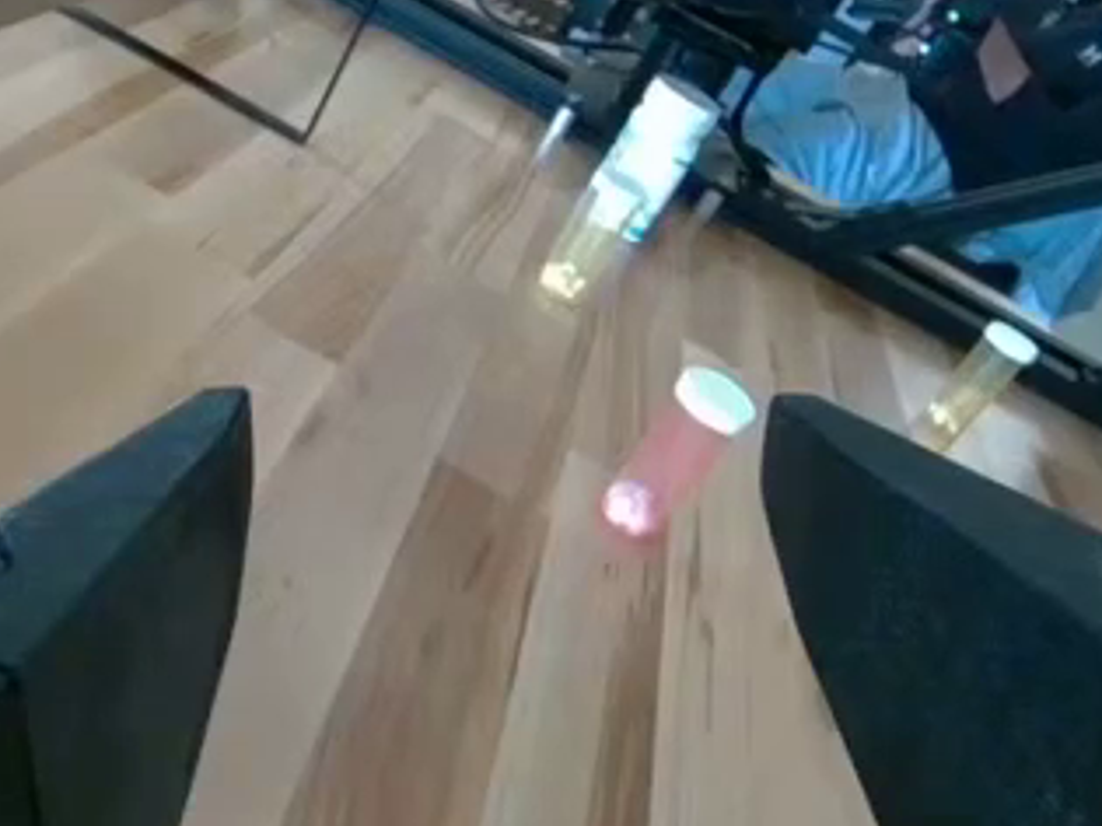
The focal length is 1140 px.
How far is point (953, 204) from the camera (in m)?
0.703
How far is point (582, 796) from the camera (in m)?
0.297
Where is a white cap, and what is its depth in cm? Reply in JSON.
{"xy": [711, 397], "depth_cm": 37.3}
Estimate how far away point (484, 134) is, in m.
0.654
